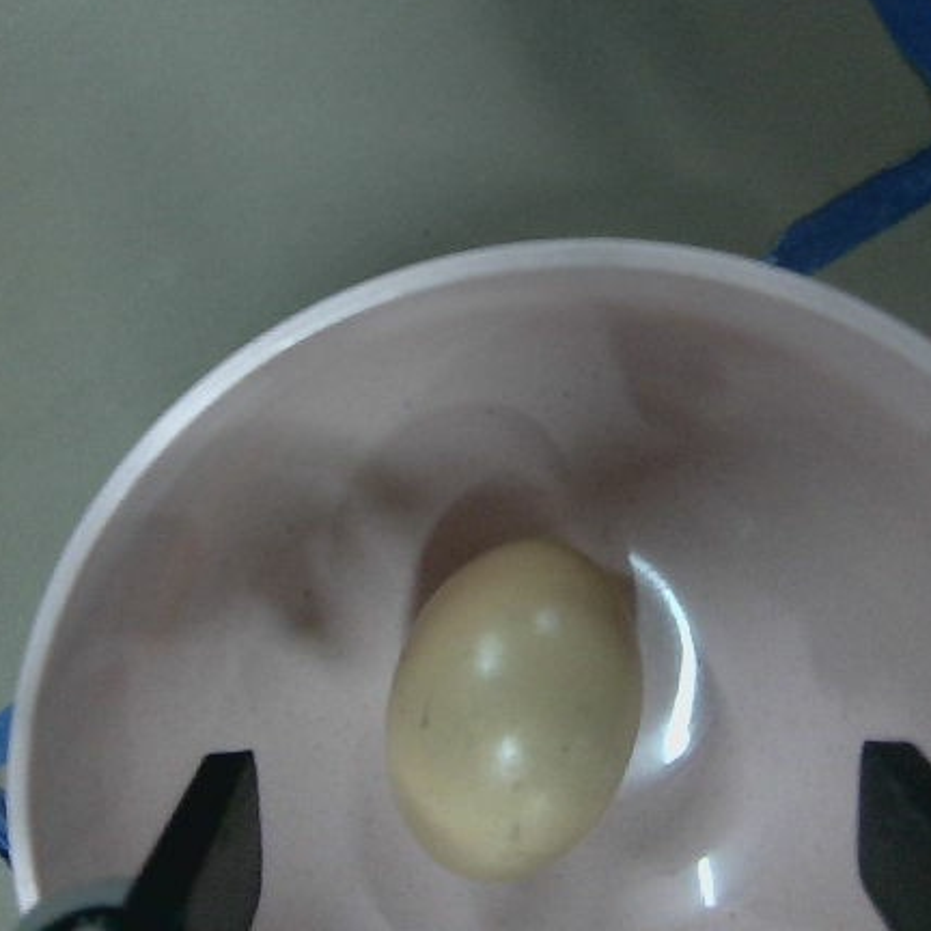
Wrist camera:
range to the egg at (x=513, y=710):
157 millimetres.
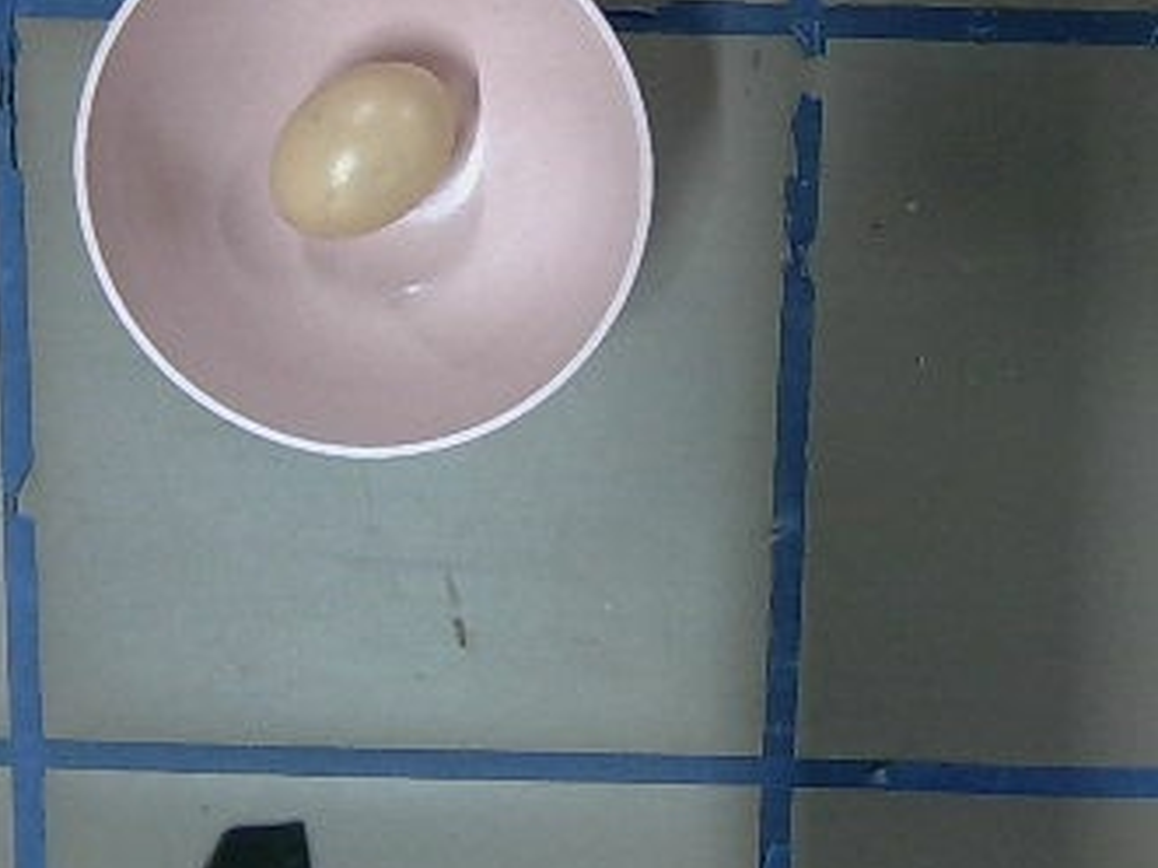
range to the egg at (x=369, y=141):
444 millimetres.
